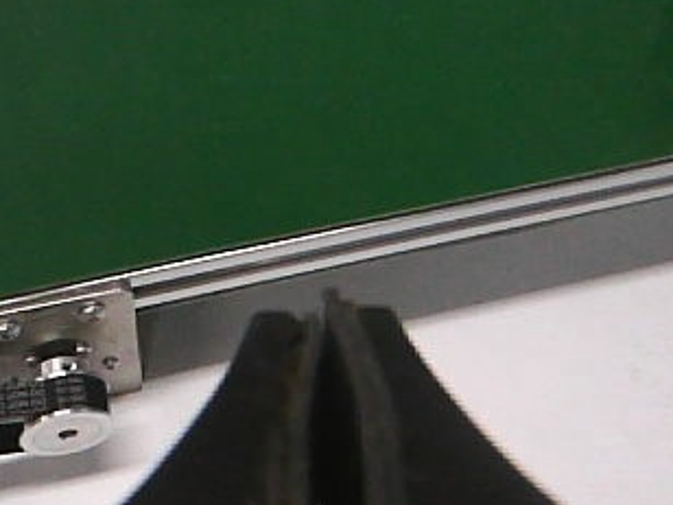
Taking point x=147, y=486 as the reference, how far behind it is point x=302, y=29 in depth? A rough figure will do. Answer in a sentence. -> The distance from the camera to point x=302, y=29 exceeds that to point x=147, y=486 by 12 inches.
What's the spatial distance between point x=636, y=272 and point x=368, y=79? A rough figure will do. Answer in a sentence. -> The real-world distance between point x=636, y=272 and point x=368, y=79 is approximately 5 inches.
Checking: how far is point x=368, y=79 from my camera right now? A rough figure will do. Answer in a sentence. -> Along the camera's viewing axis, point x=368, y=79 is 14 inches out.
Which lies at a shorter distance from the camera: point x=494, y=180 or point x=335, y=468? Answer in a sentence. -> Between point x=335, y=468 and point x=494, y=180, the nearer to the camera turns out to be point x=335, y=468.
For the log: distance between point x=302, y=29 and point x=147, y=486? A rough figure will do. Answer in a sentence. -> The distance separating point x=302, y=29 and point x=147, y=486 is roughly 12 inches.
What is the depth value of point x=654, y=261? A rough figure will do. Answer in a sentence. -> From the lens, point x=654, y=261 is about 16 inches away.
